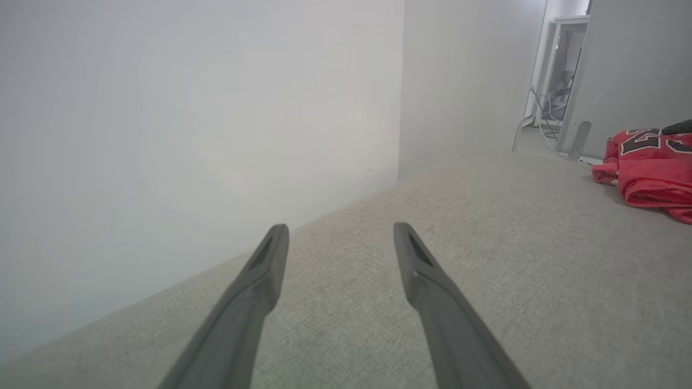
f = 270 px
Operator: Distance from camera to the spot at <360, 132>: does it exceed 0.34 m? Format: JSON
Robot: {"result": true}
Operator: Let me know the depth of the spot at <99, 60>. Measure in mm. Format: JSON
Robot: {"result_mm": 252}
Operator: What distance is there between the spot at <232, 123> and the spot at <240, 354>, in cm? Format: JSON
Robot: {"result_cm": 33.8}
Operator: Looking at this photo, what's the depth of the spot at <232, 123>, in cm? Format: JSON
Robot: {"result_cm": 35.2}
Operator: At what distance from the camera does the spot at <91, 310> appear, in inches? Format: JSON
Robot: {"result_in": 11.6}
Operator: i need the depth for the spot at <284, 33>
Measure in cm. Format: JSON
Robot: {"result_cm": 36.6}
